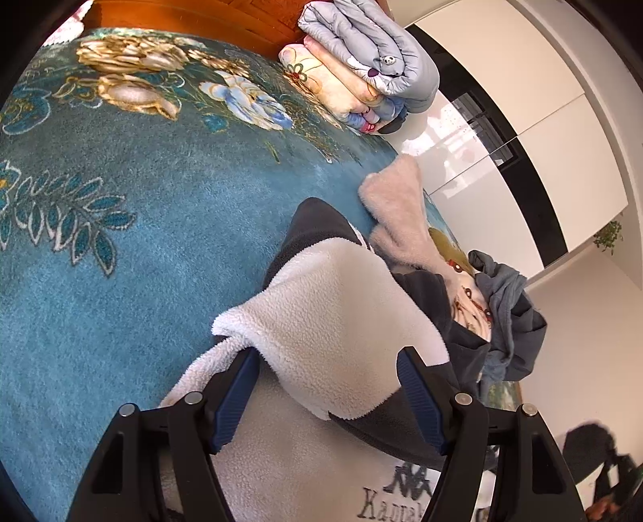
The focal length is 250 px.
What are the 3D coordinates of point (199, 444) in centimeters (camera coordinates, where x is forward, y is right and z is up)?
(5.1, -3.5, -4.5)

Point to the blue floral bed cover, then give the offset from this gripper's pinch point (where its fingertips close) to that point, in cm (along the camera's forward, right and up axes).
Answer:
[120, 261], offset (-3.5, -10.6, 4.6)

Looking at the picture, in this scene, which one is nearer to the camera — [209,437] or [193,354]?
[209,437]

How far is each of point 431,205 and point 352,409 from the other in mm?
1258

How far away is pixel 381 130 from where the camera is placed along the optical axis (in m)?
1.023

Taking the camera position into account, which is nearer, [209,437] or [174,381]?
[209,437]

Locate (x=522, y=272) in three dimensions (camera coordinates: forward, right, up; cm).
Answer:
(152.3, 159.1, 8.2)

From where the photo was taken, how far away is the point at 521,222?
53.78 inches

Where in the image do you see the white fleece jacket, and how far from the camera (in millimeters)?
(330, 321), 131 millimeters

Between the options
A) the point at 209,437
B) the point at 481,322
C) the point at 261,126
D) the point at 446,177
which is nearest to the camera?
the point at 209,437

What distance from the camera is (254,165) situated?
0.757 feet

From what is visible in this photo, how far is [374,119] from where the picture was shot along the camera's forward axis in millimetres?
832

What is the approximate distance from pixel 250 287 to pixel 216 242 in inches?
1.53

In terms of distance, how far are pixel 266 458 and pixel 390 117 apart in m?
1.095

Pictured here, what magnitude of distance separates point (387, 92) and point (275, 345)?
2.454 ft

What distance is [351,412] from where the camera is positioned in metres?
0.119

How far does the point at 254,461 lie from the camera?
93 mm

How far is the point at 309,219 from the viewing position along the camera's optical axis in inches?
7.79

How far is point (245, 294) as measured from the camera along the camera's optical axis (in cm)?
15.1
